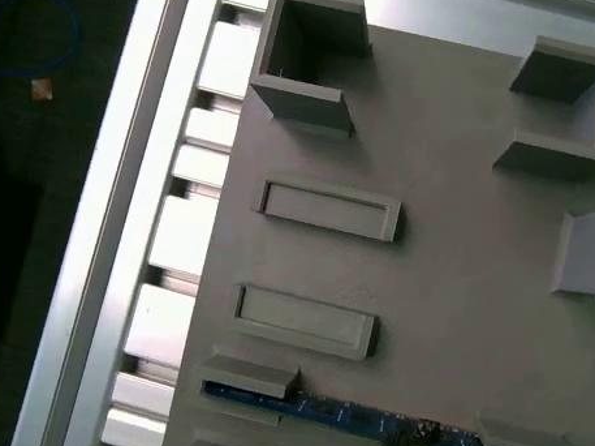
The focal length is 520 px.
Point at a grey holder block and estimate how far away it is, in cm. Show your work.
Location: (569, 84)
Endpoints: (549, 175), (576, 44)
Span in the image = sqrt((576 - 549)**2 + (175 - 44)**2) = 134 px
True span ~ 4.7 cm
Distance = focal length * true span / span in the image = 520 * 4.7 / 134 = 18.2 cm
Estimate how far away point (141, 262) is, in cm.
22.4
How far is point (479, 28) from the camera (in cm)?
22.0
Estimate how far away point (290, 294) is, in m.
0.211
